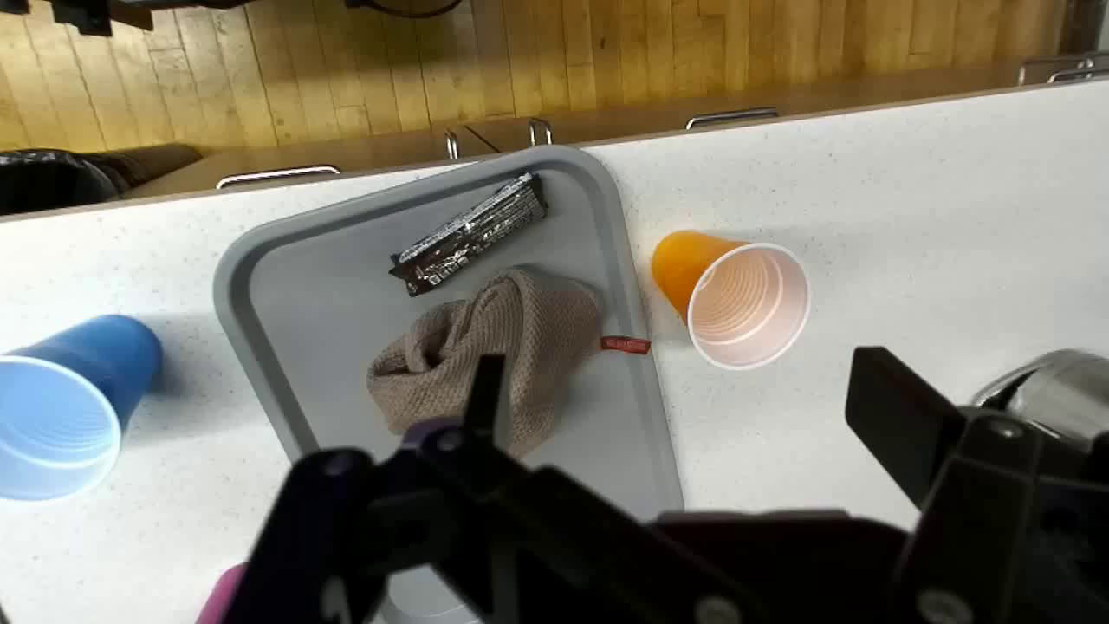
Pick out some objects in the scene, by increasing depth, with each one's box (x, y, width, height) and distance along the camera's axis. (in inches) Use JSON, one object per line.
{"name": "blue plastic cup", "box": [0, 315, 161, 185], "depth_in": 16.4}
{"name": "brown knit beanie", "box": [367, 267, 234, 190], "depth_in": 17.8}
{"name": "silver snack bar wrapper", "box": [389, 173, 158, 123], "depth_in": 18.1}
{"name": "gray tray", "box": [215, 146, 467, 478], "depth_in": 18.6}
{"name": "orange plastic cup", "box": [652, 231, 157, 139], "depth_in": 19.5}
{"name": "shiny metal object", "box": [972, 349, 137, 94], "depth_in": 24.5}

